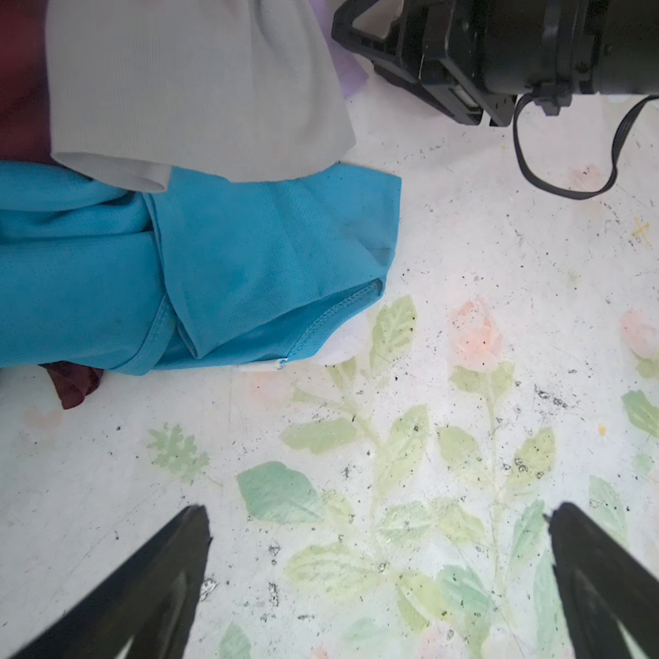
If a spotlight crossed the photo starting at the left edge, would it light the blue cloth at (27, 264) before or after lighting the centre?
before
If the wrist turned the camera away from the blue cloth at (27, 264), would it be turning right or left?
right
